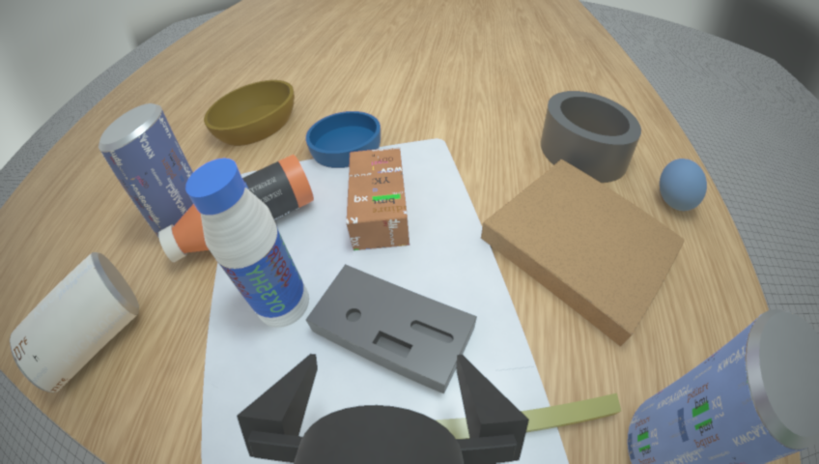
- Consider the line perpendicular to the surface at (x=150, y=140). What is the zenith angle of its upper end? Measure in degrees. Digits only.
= 90
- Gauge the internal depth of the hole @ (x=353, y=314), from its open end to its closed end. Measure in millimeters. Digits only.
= 6
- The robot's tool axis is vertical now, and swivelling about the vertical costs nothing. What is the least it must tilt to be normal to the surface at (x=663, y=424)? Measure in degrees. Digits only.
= 90
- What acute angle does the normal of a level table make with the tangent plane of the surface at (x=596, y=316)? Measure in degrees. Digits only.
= 0
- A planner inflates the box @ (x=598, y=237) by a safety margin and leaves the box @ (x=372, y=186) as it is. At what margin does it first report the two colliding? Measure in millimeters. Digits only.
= 57
